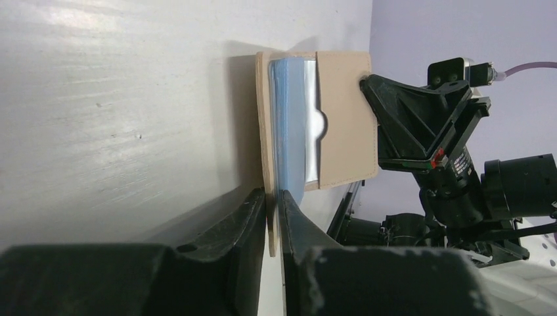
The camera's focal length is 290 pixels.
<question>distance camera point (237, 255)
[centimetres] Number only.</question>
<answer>6.7</answer>
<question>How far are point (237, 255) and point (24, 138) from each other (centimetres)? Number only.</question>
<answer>5.3</answer>
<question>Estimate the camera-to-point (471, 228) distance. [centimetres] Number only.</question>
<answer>30.7</answer>
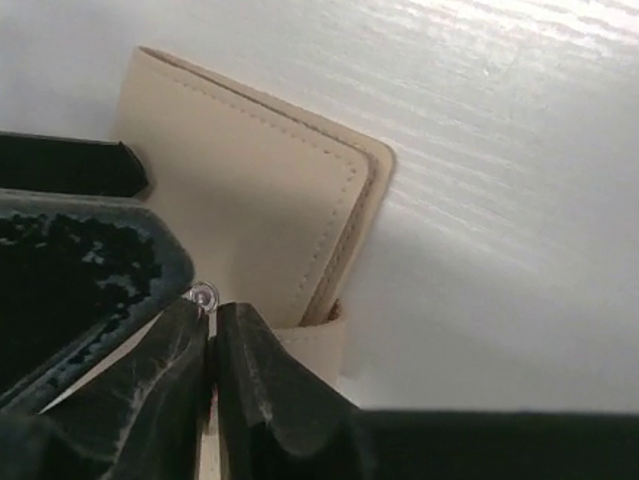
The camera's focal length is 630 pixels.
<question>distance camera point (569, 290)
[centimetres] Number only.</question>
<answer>14.8</answer>
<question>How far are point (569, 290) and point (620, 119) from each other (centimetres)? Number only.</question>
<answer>3.8</answer>
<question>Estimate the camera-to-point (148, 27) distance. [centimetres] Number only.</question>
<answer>17.8</answer>
